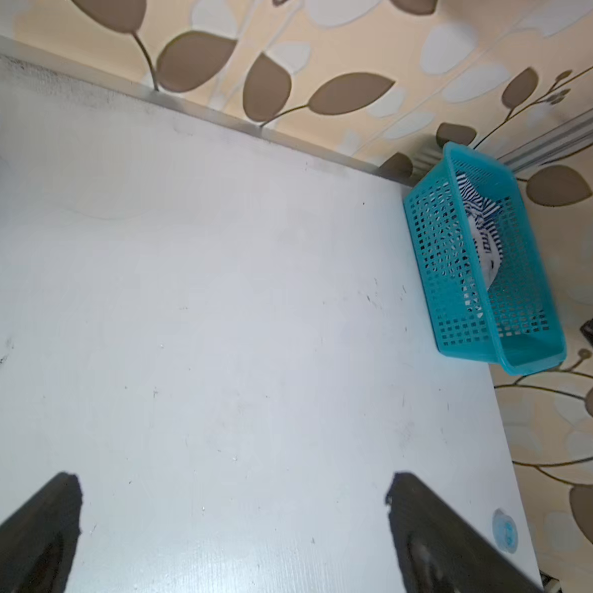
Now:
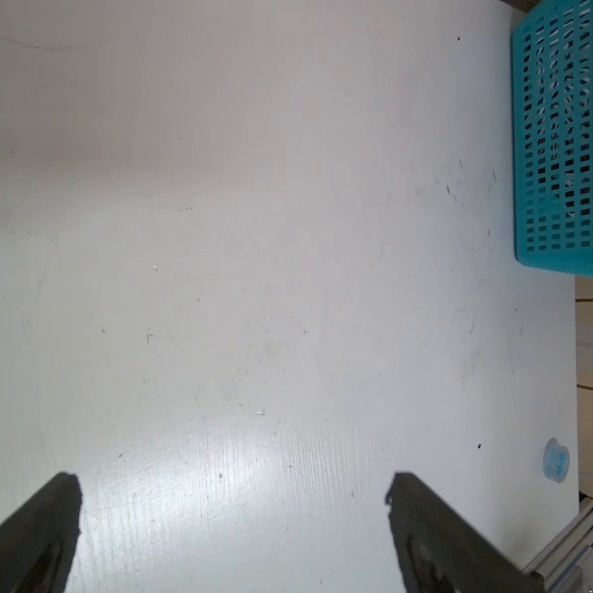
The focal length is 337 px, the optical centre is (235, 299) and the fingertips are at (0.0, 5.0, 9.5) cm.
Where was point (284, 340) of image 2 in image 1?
[252, 403]
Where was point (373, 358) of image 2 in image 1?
[322, 423]
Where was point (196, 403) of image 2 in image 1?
[186, 446]
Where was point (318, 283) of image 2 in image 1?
[275, 363]
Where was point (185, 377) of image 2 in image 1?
[178, 425]
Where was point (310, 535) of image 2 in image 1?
[278, 575]
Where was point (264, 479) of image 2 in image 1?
[238, 516]
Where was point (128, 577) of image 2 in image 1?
out of view
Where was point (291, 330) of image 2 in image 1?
[257, 395]
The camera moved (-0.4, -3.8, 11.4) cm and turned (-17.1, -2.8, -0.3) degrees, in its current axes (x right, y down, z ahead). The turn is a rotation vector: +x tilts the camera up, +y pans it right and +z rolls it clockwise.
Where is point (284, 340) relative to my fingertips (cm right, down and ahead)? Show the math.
In image 1: (252, 403)
Lens distortion: small, but non-square pixels can throw off triangulation
Depth by eye ≈ 27.4 cm
Right of the camera = (x − centre x) × depth / focal length = (284 − 235) × 27.4 / 337 = 4.0 cm
Down from the camera = (y − centre y) × depth / focal length = (340 − 299) × 27.4 / 337 = 3.3 cm
Offset = (right, down, depth) − fingertips = (4.0, 3.3, 27.4) − (0.0, 5.0, 9.5) = (4.0, -1.7, 17.9) cm
Between the fingers? no
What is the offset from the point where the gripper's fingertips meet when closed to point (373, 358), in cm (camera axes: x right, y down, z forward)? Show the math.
In image 1: (322, 423)
Lens distortion: small, but non-square pixels can throw off triangulation
Depth by eye ≈ 32.2 cm
Right of the camera ≈ 13.2 cm
Down from the camera ≈ 5.3 cm
Offset = (right, down, depth) − fingertips = (13.2, 5.3, 32.2) − (0.0, 5.0, 9.5) = (13.2, 0.3, 22.7) cm
Between the fingers? no
